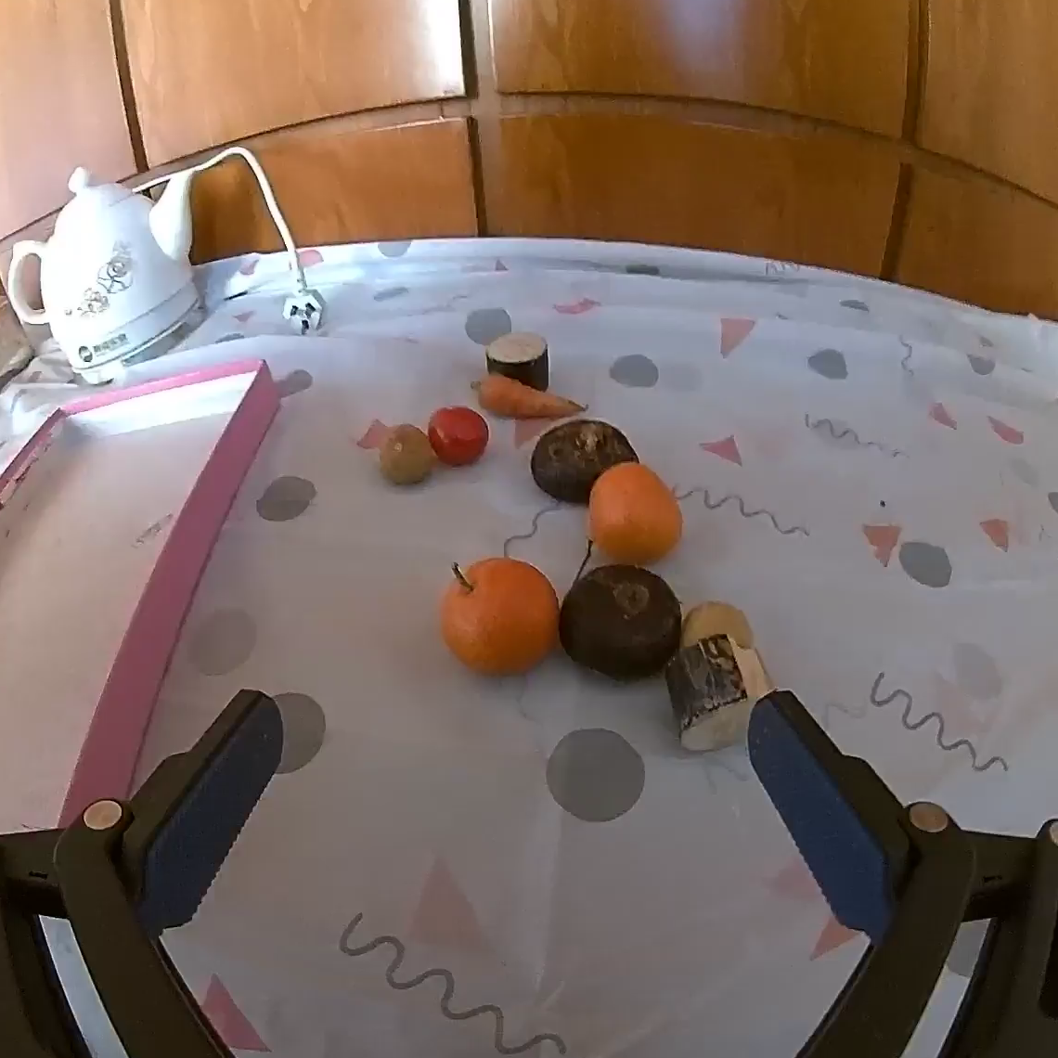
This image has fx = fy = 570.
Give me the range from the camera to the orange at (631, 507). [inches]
8.4 in
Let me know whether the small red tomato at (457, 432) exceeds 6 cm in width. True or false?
false
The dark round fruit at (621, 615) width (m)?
0.041 m
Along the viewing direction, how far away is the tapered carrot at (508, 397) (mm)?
303 mm
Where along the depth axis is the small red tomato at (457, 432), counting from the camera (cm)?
27.1 cm
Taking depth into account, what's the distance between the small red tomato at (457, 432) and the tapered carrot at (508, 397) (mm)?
47 mm
